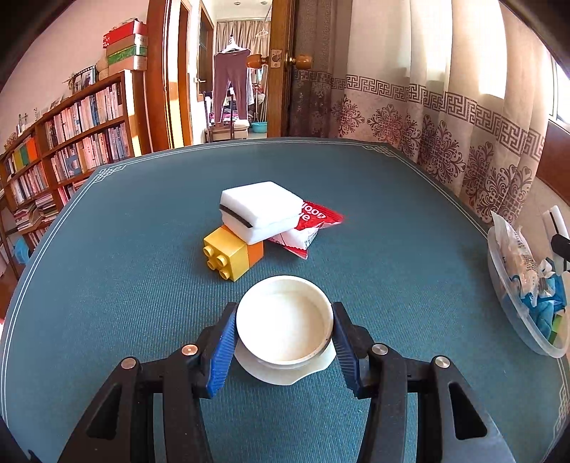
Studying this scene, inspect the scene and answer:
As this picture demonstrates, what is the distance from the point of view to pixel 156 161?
37.1 cm

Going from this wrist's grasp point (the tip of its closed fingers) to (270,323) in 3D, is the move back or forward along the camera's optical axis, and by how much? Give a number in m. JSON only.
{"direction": "back", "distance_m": 0.022}

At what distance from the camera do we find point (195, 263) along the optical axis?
0.191 meters

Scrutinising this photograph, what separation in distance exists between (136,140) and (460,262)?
137.8 centimetres

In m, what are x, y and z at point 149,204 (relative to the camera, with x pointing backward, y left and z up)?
(-0.259, 0.192, 0.065)

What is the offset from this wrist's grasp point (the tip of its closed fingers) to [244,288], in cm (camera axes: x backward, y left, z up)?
(-4.5, 3.4, 0.4)

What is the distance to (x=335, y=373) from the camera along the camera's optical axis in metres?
0.128

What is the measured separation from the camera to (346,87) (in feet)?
1.702

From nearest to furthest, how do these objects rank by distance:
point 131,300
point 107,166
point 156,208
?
point 131,300
point 156,208
point 107,166

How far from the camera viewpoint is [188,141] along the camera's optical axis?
2049 mm

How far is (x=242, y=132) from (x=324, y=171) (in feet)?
10.107

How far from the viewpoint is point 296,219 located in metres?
0.180

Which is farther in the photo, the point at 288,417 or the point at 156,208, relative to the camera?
the point at 156,208

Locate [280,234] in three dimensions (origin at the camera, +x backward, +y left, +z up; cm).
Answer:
(-19.1, 0.6, 1.4)

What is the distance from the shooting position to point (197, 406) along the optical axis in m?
0.052

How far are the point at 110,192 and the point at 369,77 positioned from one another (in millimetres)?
712

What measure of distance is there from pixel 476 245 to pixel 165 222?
0.425 m

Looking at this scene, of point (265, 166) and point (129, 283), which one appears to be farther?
point (265, 166)

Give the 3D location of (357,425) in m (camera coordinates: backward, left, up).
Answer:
(-0.100, -0.045, -0.110)

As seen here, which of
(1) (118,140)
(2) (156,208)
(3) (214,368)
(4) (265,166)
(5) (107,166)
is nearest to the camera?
(3) (214,368)

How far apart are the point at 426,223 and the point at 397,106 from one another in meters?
0.488

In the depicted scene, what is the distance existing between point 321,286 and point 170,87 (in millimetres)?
1449

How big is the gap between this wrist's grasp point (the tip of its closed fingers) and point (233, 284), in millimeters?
65

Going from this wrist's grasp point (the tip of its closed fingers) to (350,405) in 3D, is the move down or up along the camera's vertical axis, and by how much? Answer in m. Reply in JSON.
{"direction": "down", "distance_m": 0.064}

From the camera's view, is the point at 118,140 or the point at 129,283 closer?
the point at 129,283

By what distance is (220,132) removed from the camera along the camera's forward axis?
275.3 cm

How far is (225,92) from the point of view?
6.496ft
